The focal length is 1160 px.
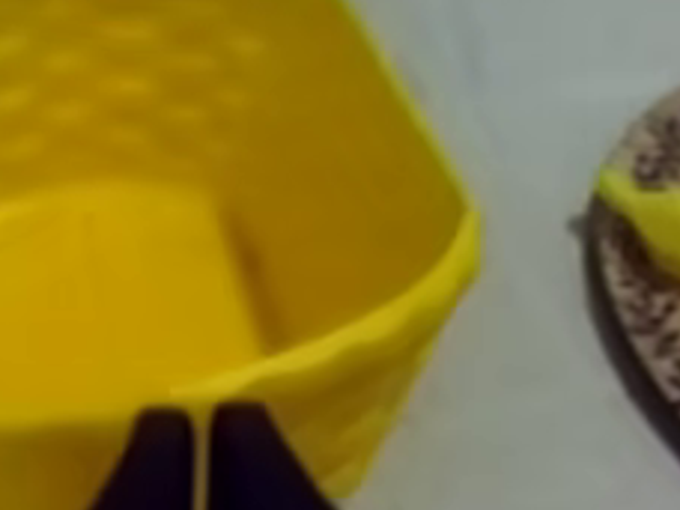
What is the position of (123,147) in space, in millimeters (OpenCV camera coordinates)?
(-91, -45, 480)

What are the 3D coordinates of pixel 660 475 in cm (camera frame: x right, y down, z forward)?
(11.5, 7.8, 39.5)

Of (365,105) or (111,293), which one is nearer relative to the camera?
(365,105)

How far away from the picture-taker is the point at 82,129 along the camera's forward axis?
1.550 ft

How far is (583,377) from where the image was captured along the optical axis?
42.7cm

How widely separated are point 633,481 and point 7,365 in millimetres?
231

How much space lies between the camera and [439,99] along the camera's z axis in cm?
55.4

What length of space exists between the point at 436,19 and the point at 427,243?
0.299 m

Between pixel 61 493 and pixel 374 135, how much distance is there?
16.4 cm

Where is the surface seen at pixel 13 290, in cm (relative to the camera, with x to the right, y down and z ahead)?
(-12.8, 1.5, 44.2)

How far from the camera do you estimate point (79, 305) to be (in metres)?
0.439

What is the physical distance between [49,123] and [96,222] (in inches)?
1.80

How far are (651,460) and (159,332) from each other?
0.189 meters

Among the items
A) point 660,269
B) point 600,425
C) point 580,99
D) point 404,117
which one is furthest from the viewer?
point 580,99

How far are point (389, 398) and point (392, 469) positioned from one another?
0.087m

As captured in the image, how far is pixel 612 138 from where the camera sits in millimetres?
537

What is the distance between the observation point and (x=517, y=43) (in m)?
0.595

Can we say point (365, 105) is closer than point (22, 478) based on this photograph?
No

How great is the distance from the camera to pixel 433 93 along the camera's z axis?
55.7 cm

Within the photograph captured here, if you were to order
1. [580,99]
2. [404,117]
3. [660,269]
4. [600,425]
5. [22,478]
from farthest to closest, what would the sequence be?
[580,99] → [660,269] → [600,425] → [404,117] → [22,478]

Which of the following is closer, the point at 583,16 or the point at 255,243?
the point at 255,243

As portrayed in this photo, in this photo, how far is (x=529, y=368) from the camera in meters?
0.431

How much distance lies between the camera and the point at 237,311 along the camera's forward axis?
44.2cm
